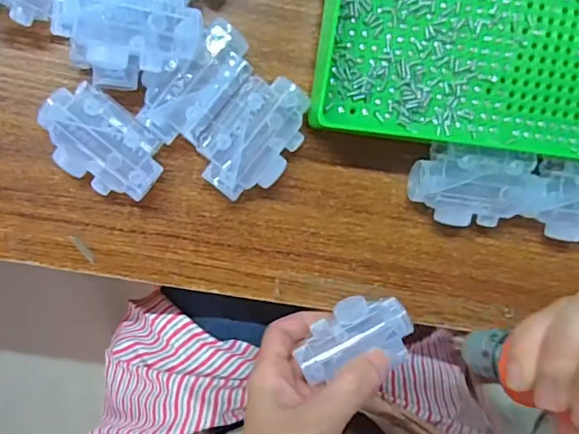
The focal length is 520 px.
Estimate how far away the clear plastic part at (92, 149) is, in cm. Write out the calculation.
Edges: (45, 101), (152, 186)
Actual span ≈ 7.6 cm
Span in pixels = √((152 - 45)² + (186 - 101)²) = 137 px
Depth = focal length · actual span / span in pixels = 520 · 7.6 / 137 = 28.8 cm
